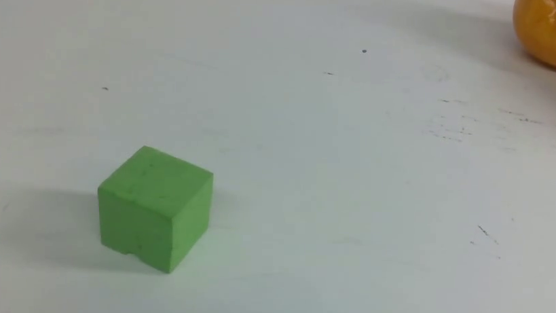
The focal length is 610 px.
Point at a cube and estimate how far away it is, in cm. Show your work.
Pixel: (155, 192)
Edges: (132, 254), (175, 157)
Span in pixels = √((175 − 132)² + (254 − 157)²) = 106 px
Actual span ≈ 4.6 cm
Depth = focal length × actual span ÷ span in pixels = 610 × 4.6 ÷ 106 = 26.5 cm
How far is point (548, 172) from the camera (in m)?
0.375
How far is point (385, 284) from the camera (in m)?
0.285
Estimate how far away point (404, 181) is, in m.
0.343
